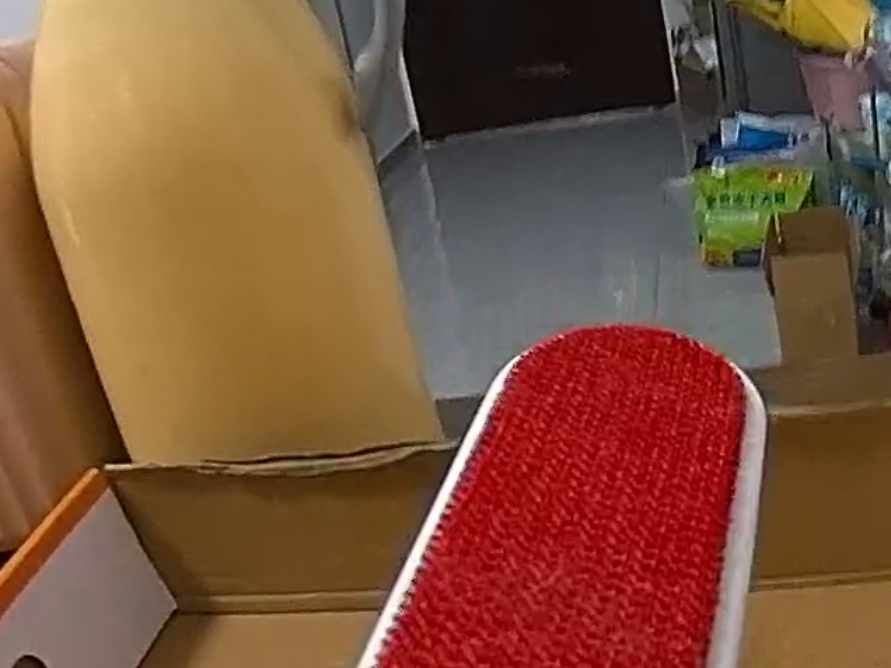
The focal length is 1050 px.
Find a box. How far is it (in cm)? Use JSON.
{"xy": [811, 248], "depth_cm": 200.8}
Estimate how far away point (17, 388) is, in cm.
40.6
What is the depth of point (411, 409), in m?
0.447
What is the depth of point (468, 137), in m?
4.561
